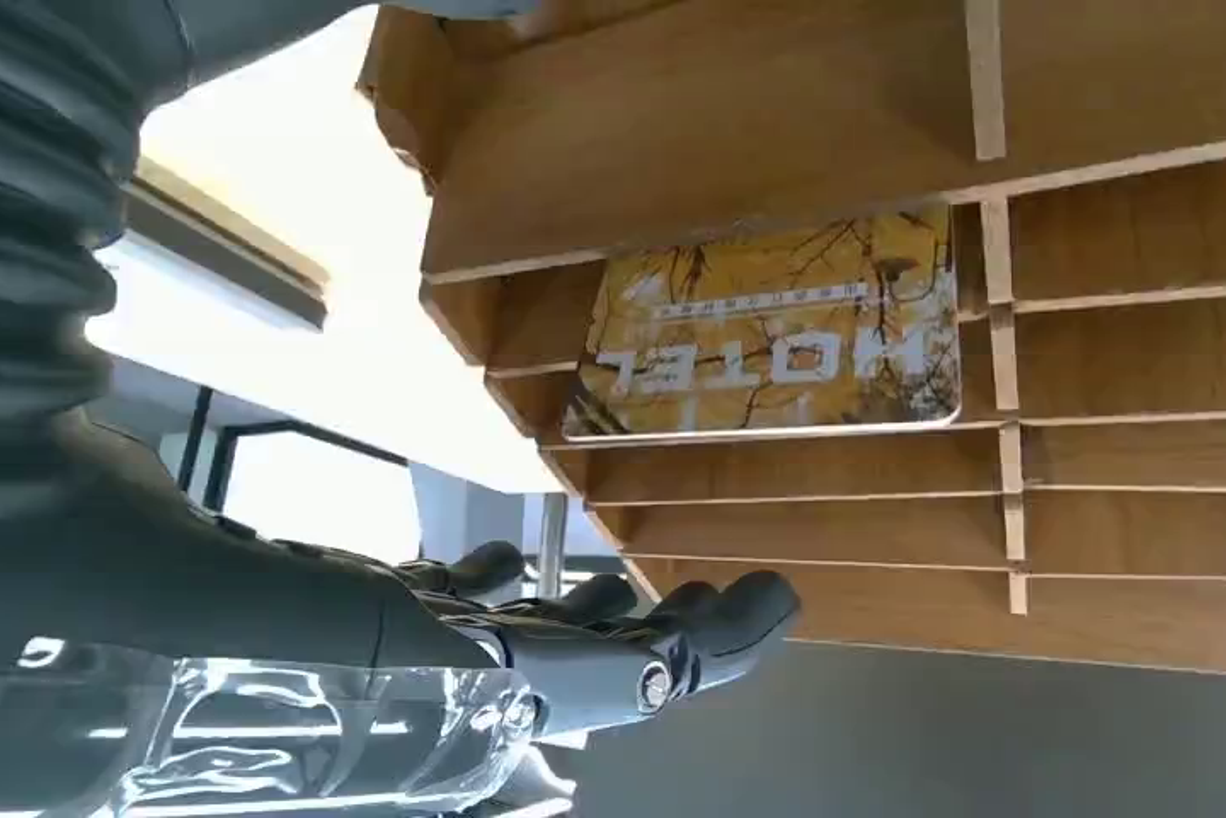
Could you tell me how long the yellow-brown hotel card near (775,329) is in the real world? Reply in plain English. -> Roughly 2.0 in at its longest.
